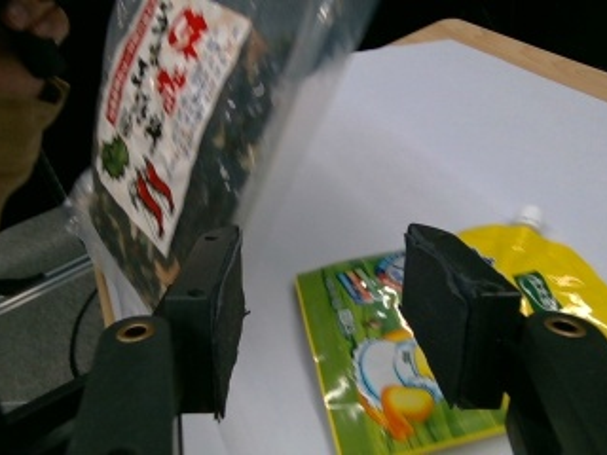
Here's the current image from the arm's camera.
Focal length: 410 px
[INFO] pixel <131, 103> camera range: 22.1cm
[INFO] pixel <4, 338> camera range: 120.8cm
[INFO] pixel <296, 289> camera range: 31.7cm
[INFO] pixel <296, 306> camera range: 32.1cm
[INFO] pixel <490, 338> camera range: 7.2cm
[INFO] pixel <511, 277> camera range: 29.2cm
